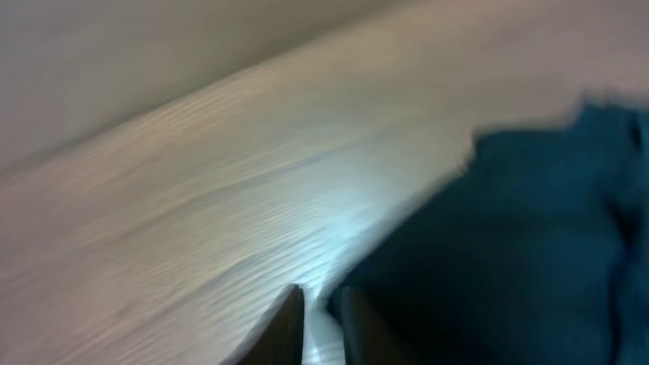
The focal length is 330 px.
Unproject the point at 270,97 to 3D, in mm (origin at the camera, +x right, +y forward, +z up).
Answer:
(-69, 446, 113)

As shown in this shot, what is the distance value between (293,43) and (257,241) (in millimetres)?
279

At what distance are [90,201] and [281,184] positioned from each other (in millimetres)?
268

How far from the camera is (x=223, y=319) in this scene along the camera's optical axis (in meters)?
0.378

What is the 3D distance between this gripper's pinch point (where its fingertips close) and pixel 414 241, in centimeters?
29.3

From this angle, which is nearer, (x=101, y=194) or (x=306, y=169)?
(x=306, y=169)

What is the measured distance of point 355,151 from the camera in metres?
0.408

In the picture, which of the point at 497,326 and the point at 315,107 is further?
the point at 315,107

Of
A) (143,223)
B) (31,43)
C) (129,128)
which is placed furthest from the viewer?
(129,128)

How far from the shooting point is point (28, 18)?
0.308 metres

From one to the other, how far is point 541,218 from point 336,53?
0.320 m

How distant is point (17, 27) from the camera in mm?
310

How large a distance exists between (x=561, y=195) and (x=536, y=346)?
0.518 feet

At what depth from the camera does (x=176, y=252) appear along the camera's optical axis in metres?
0.408

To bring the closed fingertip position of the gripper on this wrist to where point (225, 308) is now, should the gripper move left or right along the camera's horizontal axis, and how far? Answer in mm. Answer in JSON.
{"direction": "left", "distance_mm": 111}

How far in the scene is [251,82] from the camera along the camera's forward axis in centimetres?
45.6

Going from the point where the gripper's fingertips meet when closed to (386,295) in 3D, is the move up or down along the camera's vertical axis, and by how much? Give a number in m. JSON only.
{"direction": "down", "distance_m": 0.090}

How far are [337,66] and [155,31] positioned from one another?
0.223 meters

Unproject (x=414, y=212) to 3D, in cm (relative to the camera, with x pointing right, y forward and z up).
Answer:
(10.6, 37.7, -3.6)

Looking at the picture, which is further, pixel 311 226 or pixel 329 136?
pixel 329 136

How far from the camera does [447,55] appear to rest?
0.423m

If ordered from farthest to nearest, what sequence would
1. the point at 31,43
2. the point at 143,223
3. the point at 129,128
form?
1. the point at 129,128
2. the point at 143,223
3. the point at 31,43

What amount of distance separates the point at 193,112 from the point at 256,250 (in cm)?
21.6

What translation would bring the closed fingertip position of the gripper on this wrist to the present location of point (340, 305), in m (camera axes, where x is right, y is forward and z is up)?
(0.021, 0.268, -0.103)

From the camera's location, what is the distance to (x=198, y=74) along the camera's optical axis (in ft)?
1.514

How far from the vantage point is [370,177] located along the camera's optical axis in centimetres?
39.6

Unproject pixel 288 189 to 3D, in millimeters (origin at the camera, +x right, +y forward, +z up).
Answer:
(-41, 408, -10)
